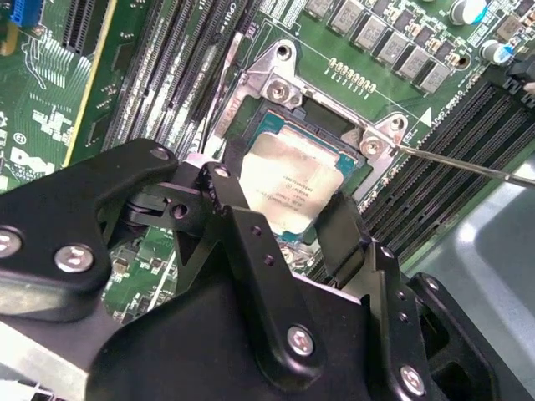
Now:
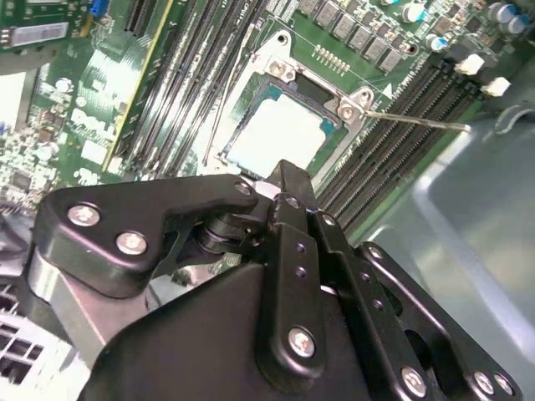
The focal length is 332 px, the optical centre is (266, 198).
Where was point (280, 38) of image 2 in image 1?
[281, 51]
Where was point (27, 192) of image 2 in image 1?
out of view
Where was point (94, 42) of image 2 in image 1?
[27, 60]
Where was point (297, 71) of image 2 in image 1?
[304, 94]
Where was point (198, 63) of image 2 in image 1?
[170, 86]
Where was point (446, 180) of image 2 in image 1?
[503, 232]
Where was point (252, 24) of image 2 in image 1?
[241, 32]
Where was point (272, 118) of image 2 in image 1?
[273, 156]
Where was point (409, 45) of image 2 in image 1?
[458, 56]
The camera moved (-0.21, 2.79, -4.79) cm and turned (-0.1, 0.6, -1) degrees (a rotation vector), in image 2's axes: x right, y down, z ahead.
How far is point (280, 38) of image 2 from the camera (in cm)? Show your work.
In image 1: (281, 51)
Lens distortion: small
Without the rotation = (281, 51) rotated by (0.1, -0.6, 1) degrees = (280, 51)
Shift in y = 51 − 38 = 13 px
Pixels from centre = 51 − 198 = -147 px
Depth = (focal length × move down − pixels from centre × move ahead) ÷ shift = (332 × 2.79 − (-147) × (-4.79)) ÷ 13 = (926.28 − 704.13) ÷ 13 = 222.15 ÷ 13 = 17.1 cm
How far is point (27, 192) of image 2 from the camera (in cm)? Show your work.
In image 1: out of view, so can't triangulate
Depth ≈ 22.6 cm
